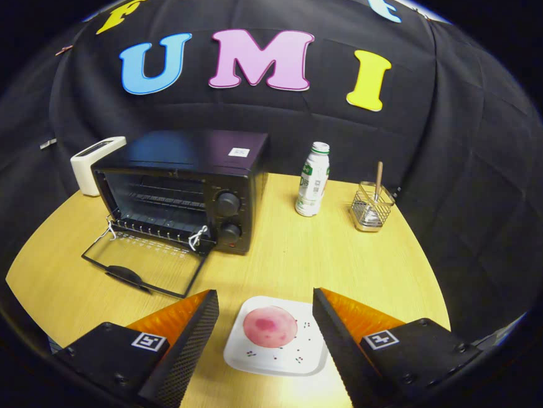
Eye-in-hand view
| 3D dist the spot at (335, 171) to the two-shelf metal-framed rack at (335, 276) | not in frame |
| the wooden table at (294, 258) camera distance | 38.3 cm |
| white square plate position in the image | (300, 360) |
